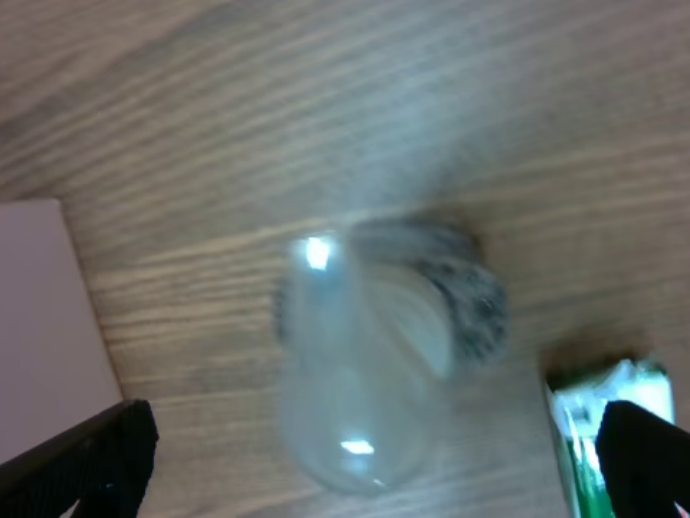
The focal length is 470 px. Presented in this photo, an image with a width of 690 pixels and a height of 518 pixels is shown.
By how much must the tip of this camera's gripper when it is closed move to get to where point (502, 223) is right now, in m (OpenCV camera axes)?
(0.077, -0.053, 0.143)

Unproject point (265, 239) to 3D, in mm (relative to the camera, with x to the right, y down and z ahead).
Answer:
(-44, -11, 263)

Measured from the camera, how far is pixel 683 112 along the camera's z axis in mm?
213

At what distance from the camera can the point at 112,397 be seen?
294 mm

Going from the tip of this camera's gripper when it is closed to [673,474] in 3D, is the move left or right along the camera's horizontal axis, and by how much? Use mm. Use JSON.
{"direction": "right", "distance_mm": 46}

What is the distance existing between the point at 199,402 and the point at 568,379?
8.49 inches

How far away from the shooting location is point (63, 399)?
257 millimetres

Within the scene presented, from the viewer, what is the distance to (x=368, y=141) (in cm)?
24.3

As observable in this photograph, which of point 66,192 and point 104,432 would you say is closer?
point 104,432

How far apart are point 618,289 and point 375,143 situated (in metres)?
0.15

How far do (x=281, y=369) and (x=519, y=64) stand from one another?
0.685ft

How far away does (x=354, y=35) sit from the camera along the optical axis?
234 mm

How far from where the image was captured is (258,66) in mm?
246

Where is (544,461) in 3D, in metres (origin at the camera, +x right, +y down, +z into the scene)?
(0.114, 0.115, 0.259)

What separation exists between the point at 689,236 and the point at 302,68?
0.21 meters

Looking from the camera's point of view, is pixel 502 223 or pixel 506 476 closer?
pixel 502 223

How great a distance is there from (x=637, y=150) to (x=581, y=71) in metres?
0.05

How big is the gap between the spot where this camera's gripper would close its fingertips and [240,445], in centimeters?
22.4

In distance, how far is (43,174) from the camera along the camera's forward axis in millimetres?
280

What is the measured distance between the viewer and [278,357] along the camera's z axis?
27.6 centimetres

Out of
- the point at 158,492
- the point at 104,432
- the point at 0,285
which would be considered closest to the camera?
the point at 104,432

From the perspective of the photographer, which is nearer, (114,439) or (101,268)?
(114,439)

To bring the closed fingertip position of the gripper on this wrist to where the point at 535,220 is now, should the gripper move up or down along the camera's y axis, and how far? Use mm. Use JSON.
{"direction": "up", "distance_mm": 54}

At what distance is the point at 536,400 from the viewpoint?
0.25 metres

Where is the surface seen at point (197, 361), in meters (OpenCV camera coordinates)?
(-0.088, 0.062, 0.286)

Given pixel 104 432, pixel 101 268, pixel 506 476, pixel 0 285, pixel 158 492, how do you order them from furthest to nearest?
pixel 158 492, pixel 101 268, pixel 506 476, pixel 0 285, pixel 104 432

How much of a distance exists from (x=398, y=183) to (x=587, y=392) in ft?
0.46
